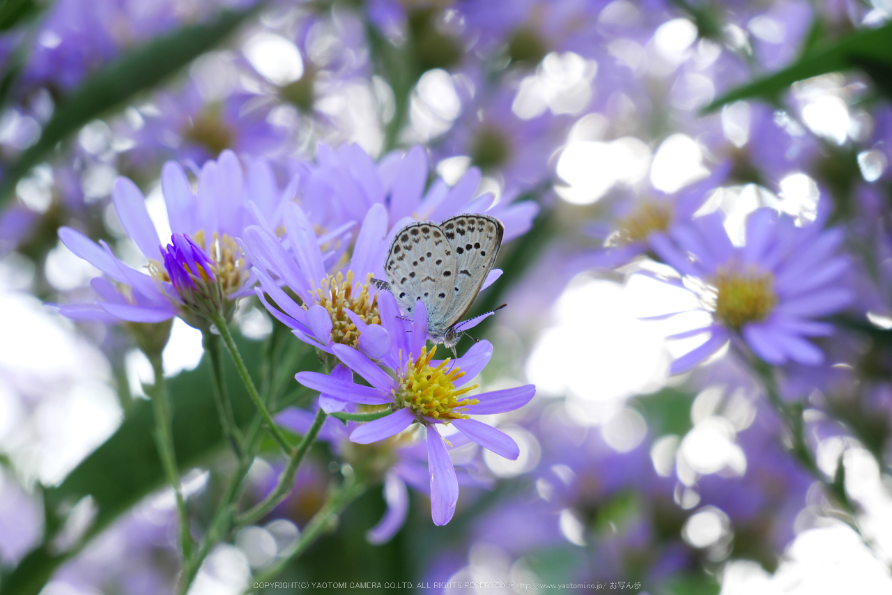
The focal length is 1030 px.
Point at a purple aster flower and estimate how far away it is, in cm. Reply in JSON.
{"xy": [424, 398], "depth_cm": 11.6}
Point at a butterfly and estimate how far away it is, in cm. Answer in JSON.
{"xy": [442, 269], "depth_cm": 12.3}
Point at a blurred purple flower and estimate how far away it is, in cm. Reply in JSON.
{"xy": [401, 191], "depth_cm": 13.0}
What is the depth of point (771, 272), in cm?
15.6
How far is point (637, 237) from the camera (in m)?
0.17
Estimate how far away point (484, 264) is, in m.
0.12
